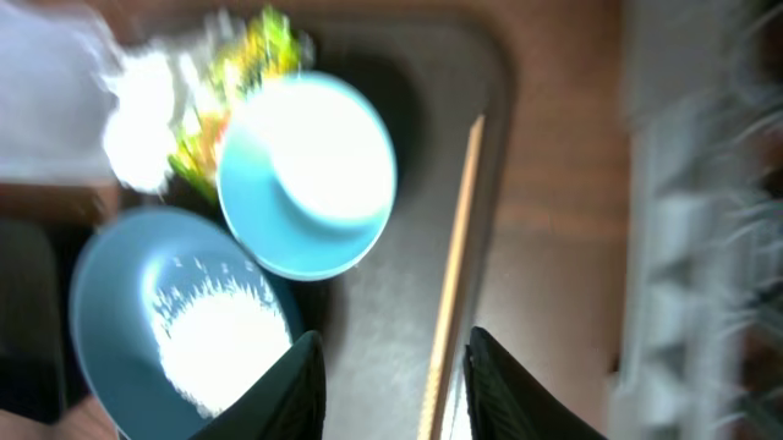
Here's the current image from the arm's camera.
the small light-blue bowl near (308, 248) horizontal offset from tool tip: 0.056 meters left
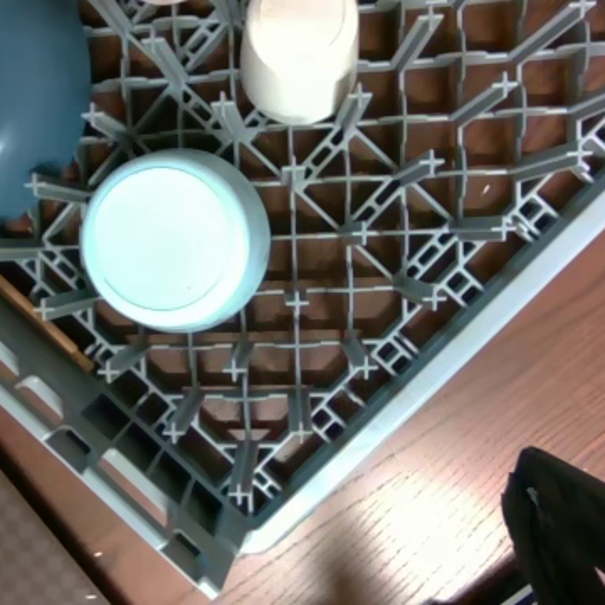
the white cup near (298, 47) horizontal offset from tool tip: 0.034 meters right
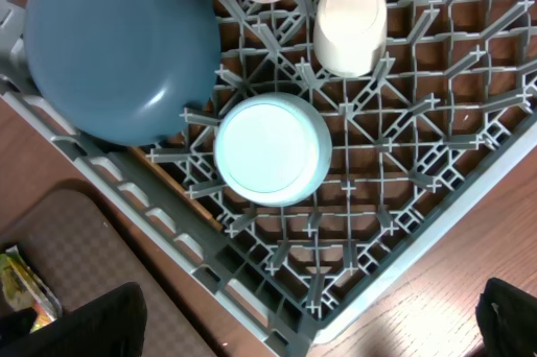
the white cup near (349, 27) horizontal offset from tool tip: 0.034 meters right
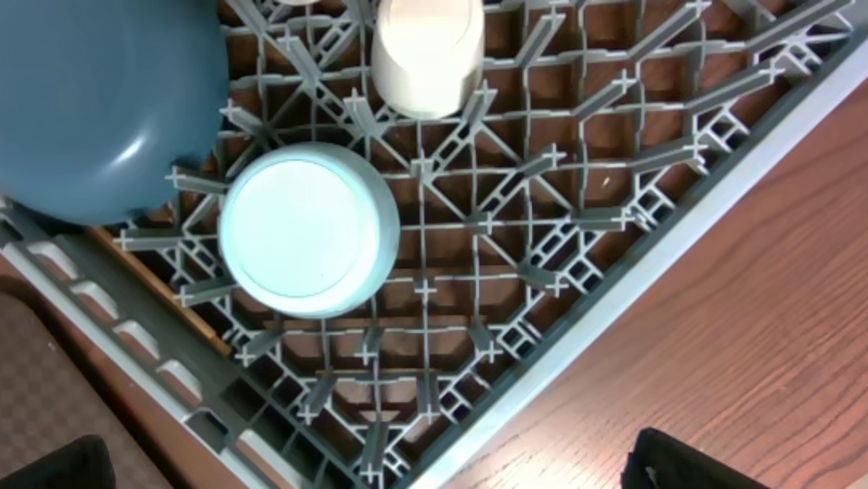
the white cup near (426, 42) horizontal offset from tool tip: 0.034 meters right
